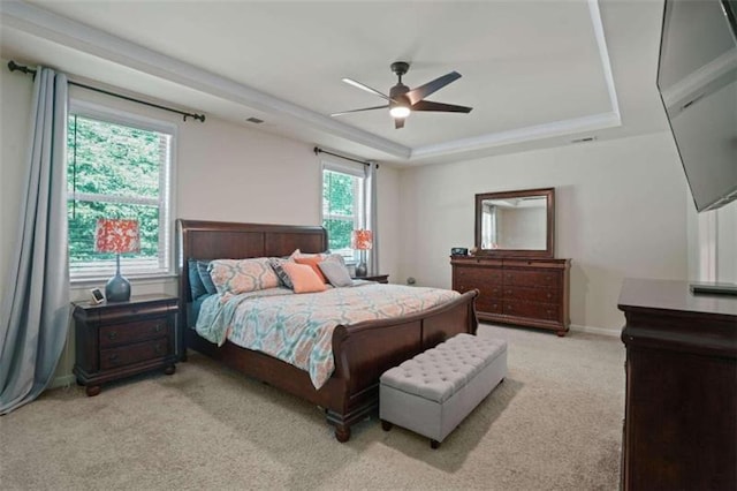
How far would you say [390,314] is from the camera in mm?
2771

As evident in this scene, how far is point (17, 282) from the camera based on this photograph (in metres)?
2.75

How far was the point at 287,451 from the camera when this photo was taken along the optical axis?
2150 mm

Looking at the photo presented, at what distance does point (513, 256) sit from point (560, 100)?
2297 mm

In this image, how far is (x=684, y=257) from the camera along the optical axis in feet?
14.2

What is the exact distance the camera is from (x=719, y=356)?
92cm

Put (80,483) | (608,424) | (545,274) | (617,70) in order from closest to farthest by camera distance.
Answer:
(80,483) < (608,424) < (617,70) < (545,274)

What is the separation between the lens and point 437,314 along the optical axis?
3109mm

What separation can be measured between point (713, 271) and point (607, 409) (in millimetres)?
1435

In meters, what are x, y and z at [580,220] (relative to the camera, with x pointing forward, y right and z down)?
(5.05, 2.97, -0.35)

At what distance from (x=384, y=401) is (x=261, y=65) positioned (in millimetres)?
2920

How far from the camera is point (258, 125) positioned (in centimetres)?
433

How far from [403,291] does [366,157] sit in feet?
9.63

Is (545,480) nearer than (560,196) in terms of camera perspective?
Yes

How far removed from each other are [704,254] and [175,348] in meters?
4.92

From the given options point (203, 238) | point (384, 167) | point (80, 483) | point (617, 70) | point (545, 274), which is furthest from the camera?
point (384, 167)

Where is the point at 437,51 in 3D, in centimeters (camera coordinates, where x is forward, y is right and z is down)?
(290, 55, -156)

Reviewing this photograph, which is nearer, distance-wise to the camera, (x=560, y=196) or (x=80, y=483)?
(x=80, y=483)

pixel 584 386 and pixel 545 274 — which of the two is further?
pixel 545 274

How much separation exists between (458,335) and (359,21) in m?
2.60

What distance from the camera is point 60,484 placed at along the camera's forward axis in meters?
1.85

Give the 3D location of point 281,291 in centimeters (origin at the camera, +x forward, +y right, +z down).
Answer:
(361, -87, 45)

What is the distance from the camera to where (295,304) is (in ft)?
9.55
